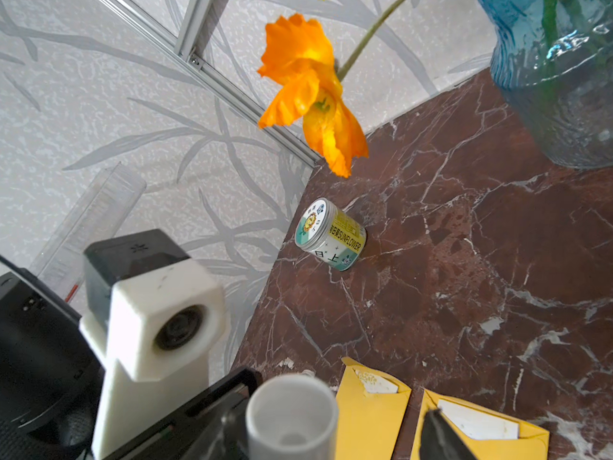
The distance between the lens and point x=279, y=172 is 0.877 m.
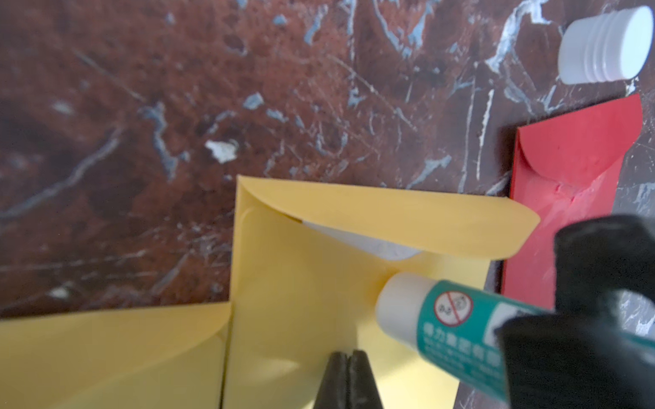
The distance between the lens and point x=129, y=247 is 0.064 m.
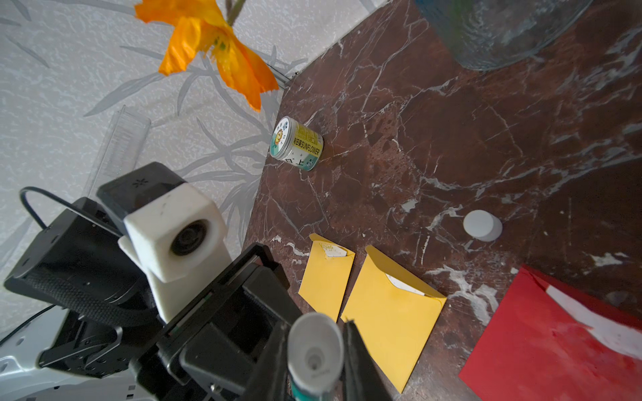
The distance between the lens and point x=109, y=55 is 0.570 m.
